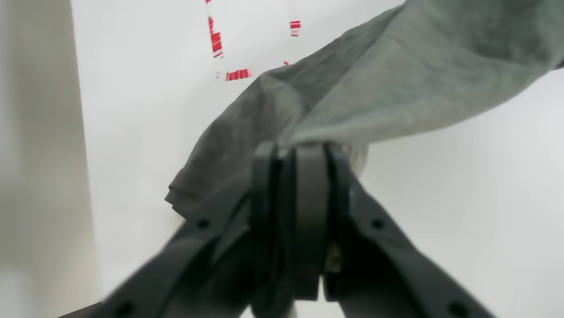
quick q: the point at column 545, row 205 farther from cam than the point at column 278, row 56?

nope

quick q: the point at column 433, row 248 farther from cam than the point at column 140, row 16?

nope

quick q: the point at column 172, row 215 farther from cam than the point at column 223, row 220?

yep

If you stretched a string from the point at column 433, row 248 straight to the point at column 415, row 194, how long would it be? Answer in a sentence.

It comes to 45 millimeters.

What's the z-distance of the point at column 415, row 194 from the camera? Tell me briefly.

Somewhere near 297 millimeters.

